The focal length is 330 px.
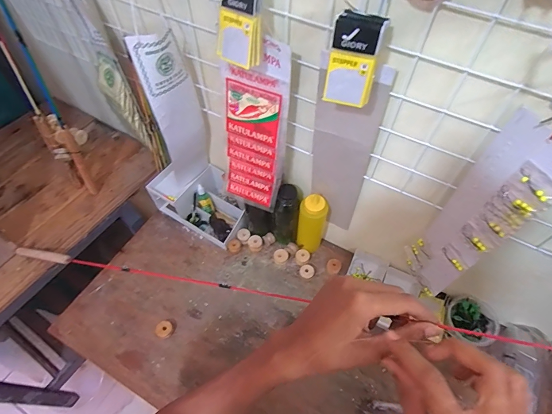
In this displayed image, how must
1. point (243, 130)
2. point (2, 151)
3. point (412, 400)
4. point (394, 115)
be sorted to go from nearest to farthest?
point (412, 400) → point (394, 115) → point (243, 130) → point (2, 151)

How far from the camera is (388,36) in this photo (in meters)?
0.40

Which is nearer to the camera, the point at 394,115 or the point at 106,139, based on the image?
the point at 394,115

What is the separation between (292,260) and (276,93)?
1.358ft

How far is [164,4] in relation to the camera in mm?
556

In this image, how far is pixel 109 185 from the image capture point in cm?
82.0

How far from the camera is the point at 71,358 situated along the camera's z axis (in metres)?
1.00

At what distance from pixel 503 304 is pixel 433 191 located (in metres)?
0.34

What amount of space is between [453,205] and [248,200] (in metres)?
0.40

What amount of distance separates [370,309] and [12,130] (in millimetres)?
1057

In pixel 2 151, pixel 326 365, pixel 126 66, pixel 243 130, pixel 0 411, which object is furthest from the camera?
pixel 2 151

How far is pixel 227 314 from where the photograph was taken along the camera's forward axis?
731 millimetres

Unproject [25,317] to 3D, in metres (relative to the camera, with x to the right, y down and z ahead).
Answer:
(-0.814, 0.360, 1.088)

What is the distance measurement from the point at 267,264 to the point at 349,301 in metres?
0.52

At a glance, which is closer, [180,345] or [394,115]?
[394,115]

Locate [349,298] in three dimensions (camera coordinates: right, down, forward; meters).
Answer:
(0.065, 0.080, 0.285)

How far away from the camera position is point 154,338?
0.70 meters

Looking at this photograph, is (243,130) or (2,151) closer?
(243,130)

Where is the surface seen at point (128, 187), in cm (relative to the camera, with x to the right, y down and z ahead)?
(-36.3, -4.8, 82.3)

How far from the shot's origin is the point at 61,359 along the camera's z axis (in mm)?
1018

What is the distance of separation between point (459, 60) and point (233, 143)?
1.260ft

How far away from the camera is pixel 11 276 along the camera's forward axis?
2.254ft

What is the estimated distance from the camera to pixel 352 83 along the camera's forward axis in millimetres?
401
